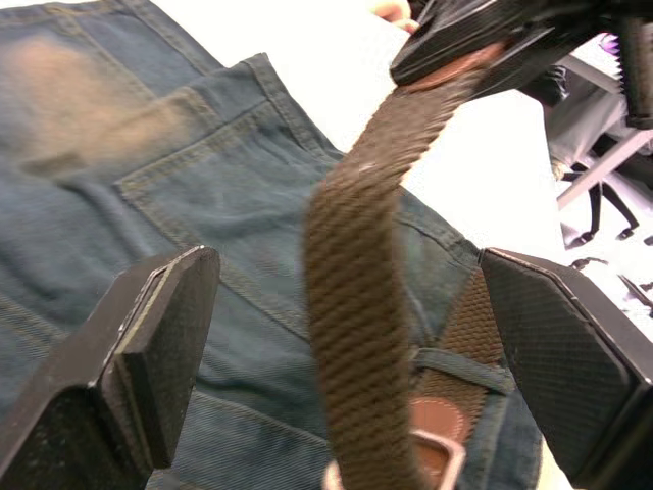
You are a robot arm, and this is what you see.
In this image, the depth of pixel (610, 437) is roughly 60 millimetres.
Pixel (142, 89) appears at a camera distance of 335 millimetres.
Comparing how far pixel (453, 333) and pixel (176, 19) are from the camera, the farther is pixel (176, 19).
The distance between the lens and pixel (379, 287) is 91 millimetres.
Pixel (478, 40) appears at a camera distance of 129 millimetres.
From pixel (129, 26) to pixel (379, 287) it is 419 millimetres.
